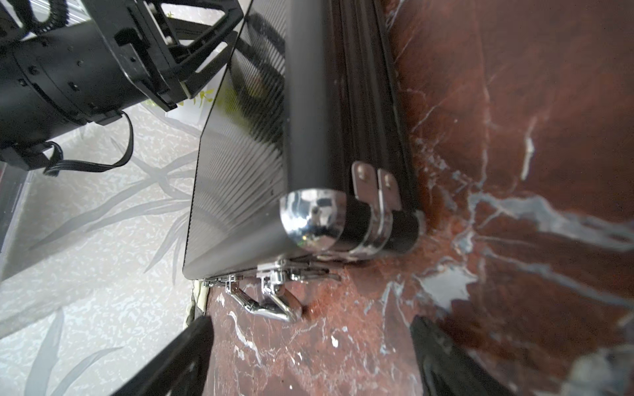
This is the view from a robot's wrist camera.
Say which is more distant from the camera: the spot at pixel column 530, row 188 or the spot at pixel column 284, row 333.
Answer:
The spot at pixel column 284, row 333.
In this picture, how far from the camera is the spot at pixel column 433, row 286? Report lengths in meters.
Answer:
Around 0.095 m.
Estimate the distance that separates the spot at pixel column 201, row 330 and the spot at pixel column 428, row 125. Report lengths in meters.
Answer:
Around 0.129 m.
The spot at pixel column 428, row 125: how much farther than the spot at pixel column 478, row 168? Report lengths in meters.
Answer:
Around 0.020 m.
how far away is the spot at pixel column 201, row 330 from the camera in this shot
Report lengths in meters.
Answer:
Around 0.085 m.
